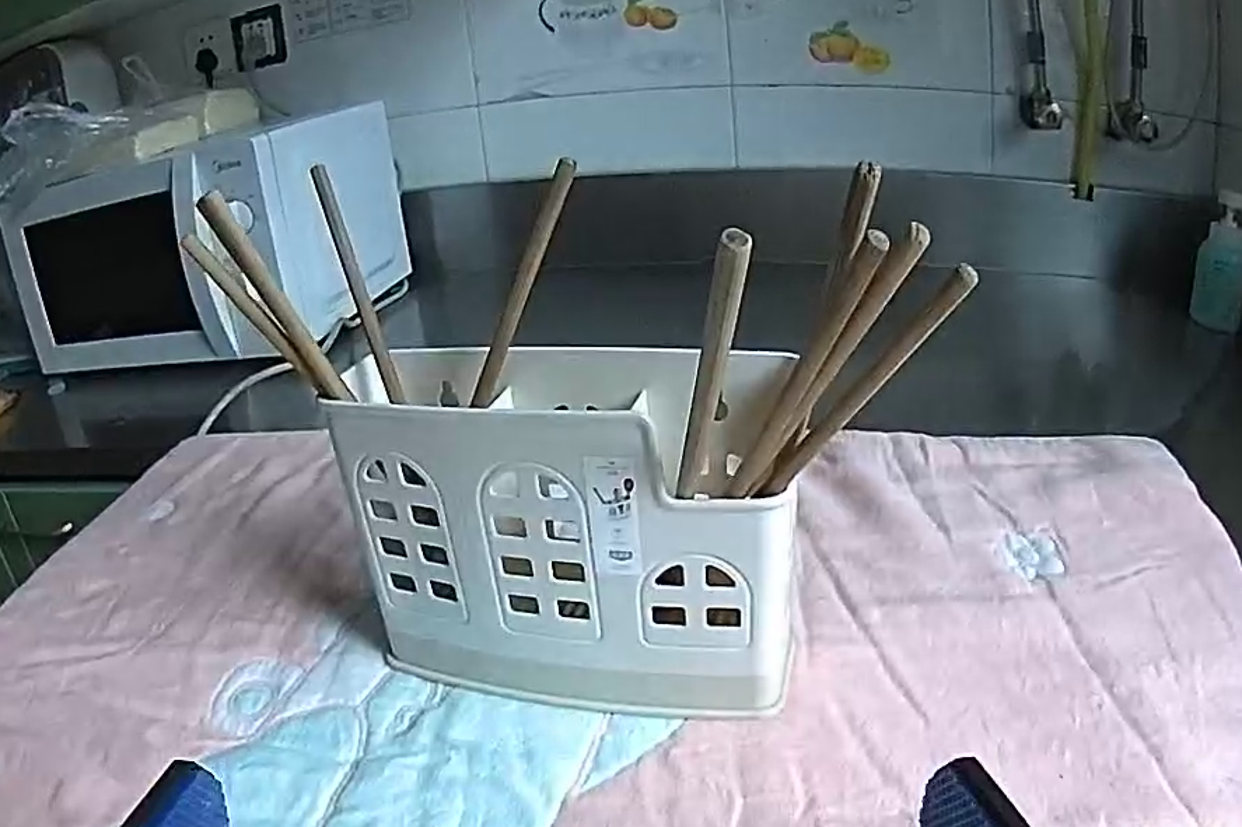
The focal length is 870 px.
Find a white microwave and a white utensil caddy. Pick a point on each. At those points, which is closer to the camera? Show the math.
White microwave: at (107, 279), depth ~ 88.1 cm
White utensil caddy: at (535, 556), depth ~ 34.6 cm
Compare the depths: 34.6 < 88.1
Answer: white utensil caddy
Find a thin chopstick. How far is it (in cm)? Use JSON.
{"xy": [378, 347], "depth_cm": 36.4}
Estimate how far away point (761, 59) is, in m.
0.92
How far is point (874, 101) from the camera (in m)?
0.92
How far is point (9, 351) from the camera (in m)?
1.07
